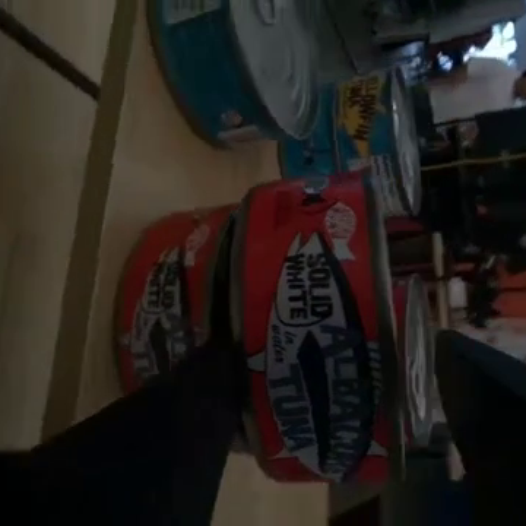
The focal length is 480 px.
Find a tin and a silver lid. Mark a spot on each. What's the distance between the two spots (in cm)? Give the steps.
Tin: at (311, 319), depth ≈ 10.6 cm
Silver lid: at (402, 107), depth ≈ 25.8 cm
Difference across the image ≈ 11.4 cm
Depth difference = 25.8 - 10.6 = 15.2 cm
Straight-line distance = √(difference across the image² + depth difference²) = √(11.4² + 15.2²) = 19.0 cm
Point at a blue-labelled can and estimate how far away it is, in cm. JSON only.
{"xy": [234, 44], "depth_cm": 15.8}
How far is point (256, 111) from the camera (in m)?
0.173
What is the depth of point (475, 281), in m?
2.682
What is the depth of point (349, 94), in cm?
24.3
